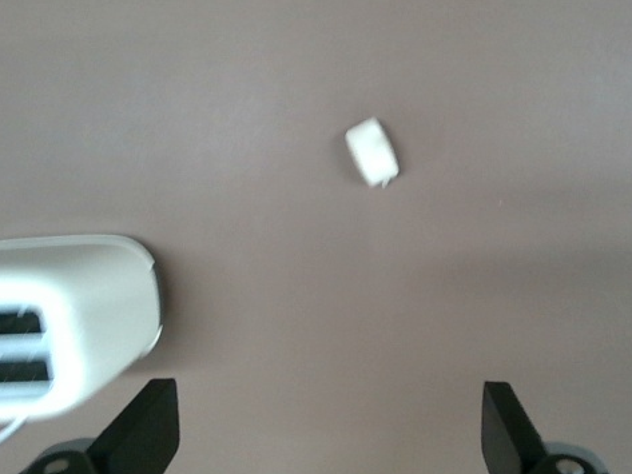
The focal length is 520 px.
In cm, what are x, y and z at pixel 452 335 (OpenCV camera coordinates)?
(15.0, 10.9, 56.2)

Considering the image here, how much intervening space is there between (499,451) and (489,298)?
1.460 ft

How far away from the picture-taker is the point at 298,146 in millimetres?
551

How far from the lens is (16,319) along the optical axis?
1.586 feet

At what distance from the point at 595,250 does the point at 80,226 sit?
1.839 feet

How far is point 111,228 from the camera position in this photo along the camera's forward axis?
23.16 inches

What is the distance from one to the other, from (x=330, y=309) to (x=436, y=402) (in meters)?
0.16

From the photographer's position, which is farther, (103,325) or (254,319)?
(254,319)

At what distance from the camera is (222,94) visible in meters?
0.55

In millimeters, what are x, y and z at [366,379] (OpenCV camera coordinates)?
(57, 159, 580)

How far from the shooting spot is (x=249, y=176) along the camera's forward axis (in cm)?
56.2

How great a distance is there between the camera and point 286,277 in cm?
57.3

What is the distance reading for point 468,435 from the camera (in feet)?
1.89

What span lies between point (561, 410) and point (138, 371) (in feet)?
1.57

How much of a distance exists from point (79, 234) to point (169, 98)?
7.13 inches

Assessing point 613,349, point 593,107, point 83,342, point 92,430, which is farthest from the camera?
point 92,430

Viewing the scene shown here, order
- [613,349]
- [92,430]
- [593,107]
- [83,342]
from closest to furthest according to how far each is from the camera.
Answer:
[83,342] → [593,107] → [613,349] → [92,430]

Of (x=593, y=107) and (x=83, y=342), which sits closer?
(x=83, y=342)

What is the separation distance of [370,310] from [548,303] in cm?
19.3

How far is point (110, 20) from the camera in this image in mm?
554

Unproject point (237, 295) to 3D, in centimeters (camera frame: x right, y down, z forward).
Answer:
(-8.5, 6.4, 58.3)

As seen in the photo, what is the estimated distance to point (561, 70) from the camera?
50.8cm

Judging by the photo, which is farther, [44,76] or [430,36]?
[44,76]
